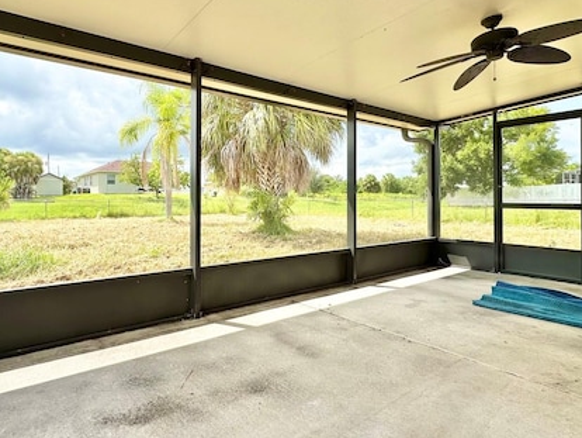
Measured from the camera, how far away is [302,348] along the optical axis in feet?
9.85

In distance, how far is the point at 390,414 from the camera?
2159 mm

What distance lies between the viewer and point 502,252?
6.26m

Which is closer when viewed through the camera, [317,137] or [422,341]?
[422,341]

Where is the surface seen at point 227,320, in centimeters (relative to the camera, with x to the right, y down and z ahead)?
(-67, 100, 361)

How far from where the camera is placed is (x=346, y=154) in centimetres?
528

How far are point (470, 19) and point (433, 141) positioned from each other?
13.4ft

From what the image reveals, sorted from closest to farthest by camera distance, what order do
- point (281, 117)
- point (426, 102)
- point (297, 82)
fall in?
point (297, 82) < point (426, 102) < point (281, 117)

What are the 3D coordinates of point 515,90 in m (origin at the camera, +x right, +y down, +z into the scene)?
(3.01, -1.78, 5.23)

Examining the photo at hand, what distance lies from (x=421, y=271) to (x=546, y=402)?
4.07 metres

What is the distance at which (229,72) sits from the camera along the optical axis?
390cm

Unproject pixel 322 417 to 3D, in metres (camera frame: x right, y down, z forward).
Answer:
(0.15, 1.08, 2.09)

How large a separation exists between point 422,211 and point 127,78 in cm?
555

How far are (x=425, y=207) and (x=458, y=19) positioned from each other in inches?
172

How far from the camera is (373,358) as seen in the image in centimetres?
288

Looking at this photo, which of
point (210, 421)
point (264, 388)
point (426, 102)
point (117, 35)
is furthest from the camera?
point (426, 102)

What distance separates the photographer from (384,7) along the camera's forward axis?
274cm

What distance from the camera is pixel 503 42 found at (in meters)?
2.95

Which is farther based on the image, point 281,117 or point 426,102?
point 281,117

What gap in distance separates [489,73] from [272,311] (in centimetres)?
377

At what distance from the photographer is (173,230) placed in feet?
14.2

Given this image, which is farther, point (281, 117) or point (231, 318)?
point (281, 117)

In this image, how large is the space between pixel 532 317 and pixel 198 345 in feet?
10.9
